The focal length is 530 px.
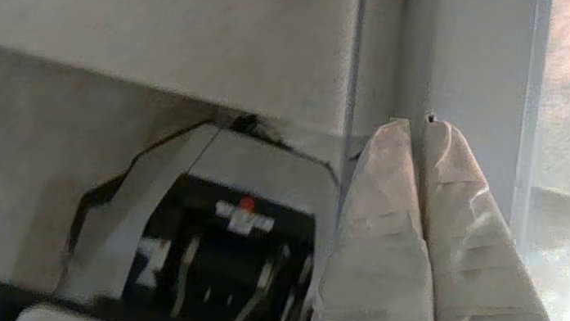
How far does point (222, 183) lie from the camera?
1043mm

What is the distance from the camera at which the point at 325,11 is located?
0.382 m

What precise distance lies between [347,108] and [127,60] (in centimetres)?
15.8

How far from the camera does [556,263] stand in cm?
40.9

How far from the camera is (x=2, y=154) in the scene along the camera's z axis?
121.8cm

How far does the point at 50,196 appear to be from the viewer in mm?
1215

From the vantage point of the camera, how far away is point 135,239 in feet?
3.375

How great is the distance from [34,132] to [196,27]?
36.99 inches

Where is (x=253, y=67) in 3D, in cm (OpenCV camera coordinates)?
(-2.1, -6.6, 38.7)

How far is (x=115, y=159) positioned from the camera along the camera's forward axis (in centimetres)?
119.7

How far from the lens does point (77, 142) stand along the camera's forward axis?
1.199 metres

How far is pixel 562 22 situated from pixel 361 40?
6.08 inches

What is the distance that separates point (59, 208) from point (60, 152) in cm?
12.0

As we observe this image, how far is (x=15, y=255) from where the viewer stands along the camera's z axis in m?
1.247

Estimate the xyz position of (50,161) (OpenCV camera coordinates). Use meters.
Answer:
(-0.493, 0.003, 1.208)

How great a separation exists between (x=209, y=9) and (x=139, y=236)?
2.367 feet

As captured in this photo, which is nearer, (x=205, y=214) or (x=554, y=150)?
(x=554, y=150)

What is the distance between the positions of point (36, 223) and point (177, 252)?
1.200 feet

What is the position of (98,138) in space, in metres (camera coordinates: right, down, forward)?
(-0.395, -0.046, 1.207)

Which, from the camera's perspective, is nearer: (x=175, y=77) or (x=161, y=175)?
(x=175, y=77)

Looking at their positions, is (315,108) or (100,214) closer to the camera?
(315,108)
